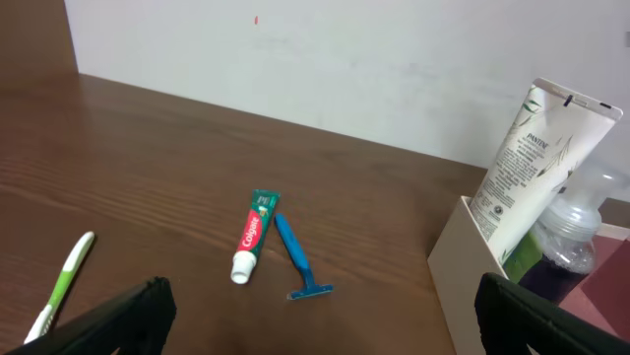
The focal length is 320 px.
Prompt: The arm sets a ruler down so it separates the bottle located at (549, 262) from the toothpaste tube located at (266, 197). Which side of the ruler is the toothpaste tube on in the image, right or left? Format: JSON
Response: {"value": "left"}

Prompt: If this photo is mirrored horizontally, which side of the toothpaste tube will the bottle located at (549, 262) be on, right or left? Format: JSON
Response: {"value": "left"}

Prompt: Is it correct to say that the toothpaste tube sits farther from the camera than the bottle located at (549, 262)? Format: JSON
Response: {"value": "yes"}

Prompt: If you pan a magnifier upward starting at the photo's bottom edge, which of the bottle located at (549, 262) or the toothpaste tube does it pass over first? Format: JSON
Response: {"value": "the bottle"}

